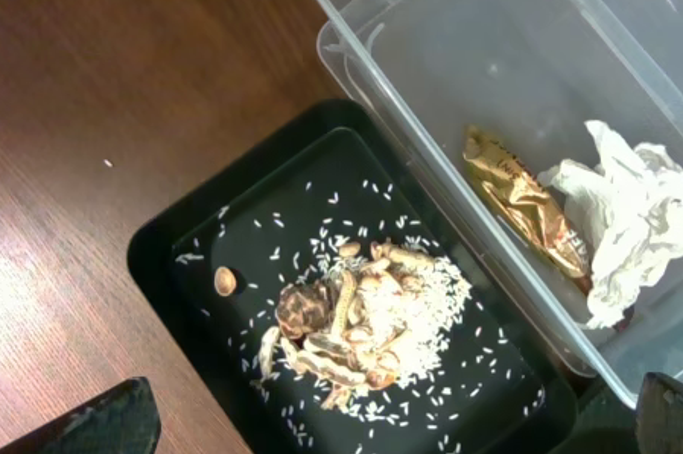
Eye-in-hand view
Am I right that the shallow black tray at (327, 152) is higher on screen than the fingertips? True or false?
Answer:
True.
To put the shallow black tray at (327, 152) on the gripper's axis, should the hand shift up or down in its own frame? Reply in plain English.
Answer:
In the tool frame, the vertical direction toward the shallow black tray at (327, 152) is down.
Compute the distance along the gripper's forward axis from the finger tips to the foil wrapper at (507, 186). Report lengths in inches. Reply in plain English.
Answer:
Depth-wise, along the approach, the foil wrapper at (507, 186) lies in front of the fingers by 9.6 in.
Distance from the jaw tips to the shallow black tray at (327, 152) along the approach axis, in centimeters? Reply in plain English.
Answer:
The forward distance from the fingertips along the gripper's axis to the shallow black tray at (327, 152) is 27.9 cm.
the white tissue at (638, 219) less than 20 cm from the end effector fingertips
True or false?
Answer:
false
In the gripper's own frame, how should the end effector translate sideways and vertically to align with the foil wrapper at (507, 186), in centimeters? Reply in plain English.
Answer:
In gripper coordinates, pointing the fingers straight at the foil wrapper at (507, 186) calls for a shift of 7.1 cm to the right and 5.0 cm down.
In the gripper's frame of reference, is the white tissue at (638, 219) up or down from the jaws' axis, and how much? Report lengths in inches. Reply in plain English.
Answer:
For the arm to point straight at the white tissue at (638, 219), its up/down shift in the tool frame is 2.4 in down.
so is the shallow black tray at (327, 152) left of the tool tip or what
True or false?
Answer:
true
